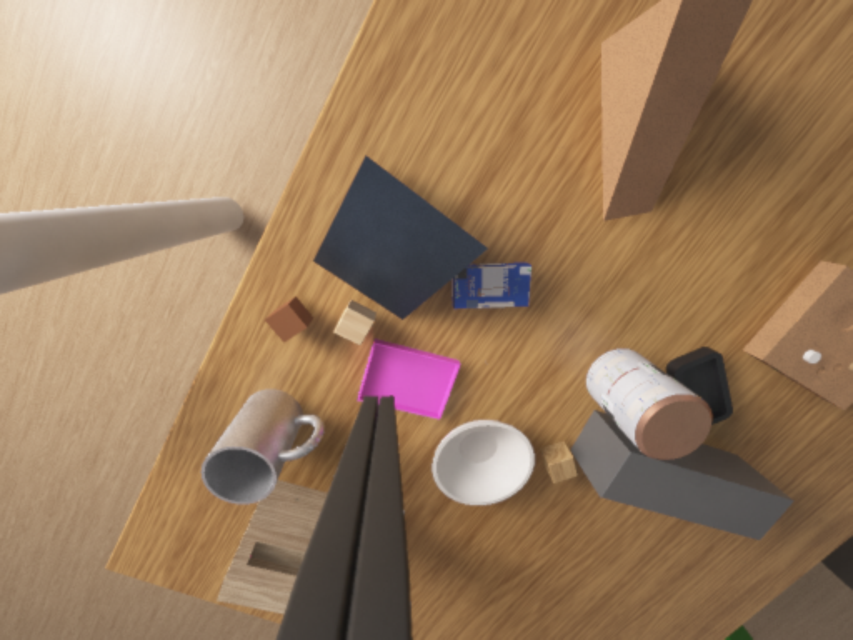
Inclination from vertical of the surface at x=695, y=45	55°
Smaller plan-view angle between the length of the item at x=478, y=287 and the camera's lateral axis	1°
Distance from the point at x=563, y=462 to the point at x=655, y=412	15.0cm
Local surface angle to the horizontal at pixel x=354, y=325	0°
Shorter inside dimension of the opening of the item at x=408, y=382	7.2cm
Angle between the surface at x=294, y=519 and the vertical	0°
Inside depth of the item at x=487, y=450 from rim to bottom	3.3cm
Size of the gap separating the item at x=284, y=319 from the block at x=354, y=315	2.7cm
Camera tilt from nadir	20°
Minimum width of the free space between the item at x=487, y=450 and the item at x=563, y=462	2.1cm
